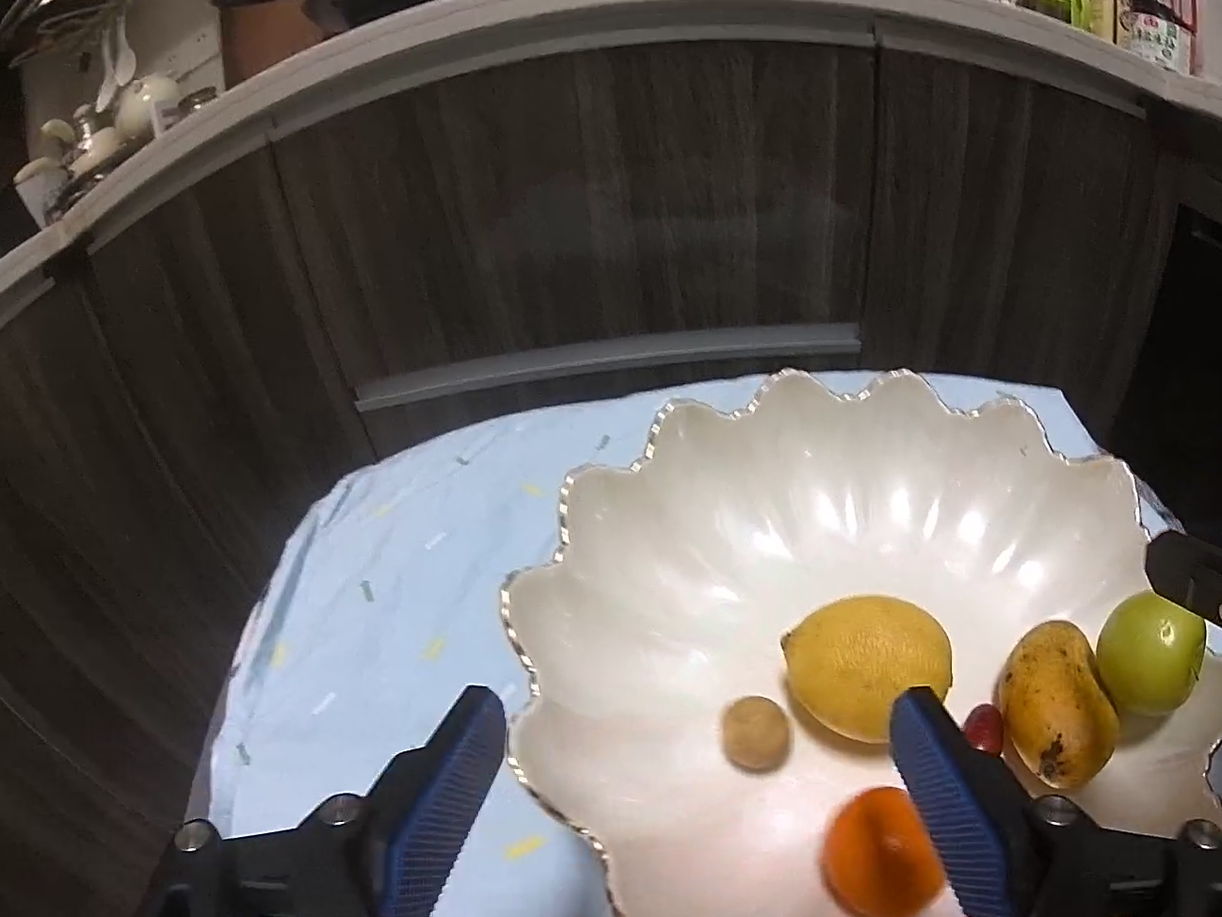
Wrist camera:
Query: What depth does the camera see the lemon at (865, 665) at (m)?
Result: Depth: 0.180 meters.
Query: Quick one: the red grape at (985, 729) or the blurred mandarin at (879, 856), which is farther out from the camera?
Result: My answer is the red grape.
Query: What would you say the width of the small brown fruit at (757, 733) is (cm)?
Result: Best guess: 2.6 centimeters.
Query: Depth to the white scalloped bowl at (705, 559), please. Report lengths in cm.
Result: Roughly 26.7 centimeters.
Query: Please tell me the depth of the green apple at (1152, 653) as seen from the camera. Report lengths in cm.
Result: It's roughly 15.5 centimeters from the lens.
